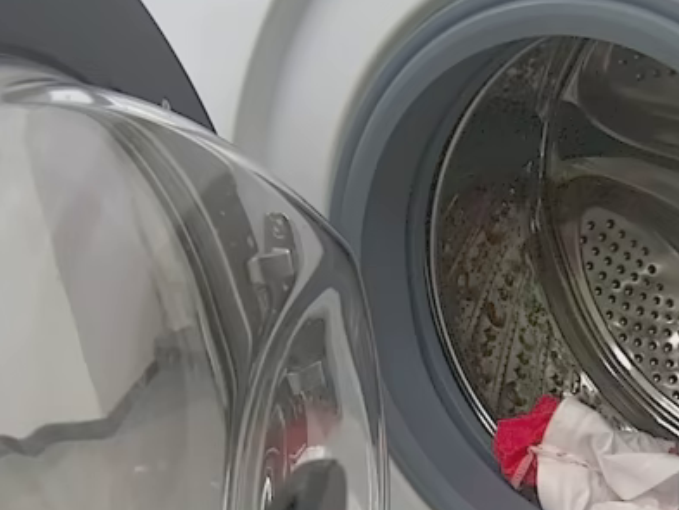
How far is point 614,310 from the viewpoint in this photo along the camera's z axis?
77.6 cm

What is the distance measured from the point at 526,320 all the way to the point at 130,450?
0.55 m

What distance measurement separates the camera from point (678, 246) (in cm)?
72.8

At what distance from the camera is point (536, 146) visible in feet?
2.41

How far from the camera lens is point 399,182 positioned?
506mm

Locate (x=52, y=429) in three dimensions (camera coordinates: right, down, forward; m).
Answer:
(-0.077, 0.047, 0.240)

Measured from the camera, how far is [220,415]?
0.28 metres

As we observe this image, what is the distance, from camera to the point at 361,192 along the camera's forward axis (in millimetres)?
487

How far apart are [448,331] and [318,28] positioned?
0.702 ft

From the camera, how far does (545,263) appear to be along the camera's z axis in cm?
78.0

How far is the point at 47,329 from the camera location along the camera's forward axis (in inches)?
9.71

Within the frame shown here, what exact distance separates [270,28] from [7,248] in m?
0.28

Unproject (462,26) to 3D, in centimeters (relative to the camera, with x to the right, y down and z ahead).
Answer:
(5.8, -10.8, 40.7)

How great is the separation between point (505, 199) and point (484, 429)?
251 millimetres

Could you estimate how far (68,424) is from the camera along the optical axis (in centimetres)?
24.2

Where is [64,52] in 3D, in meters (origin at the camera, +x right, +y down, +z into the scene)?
(-0.091, -0.068, 0.312)

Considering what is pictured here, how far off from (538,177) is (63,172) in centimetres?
55.3
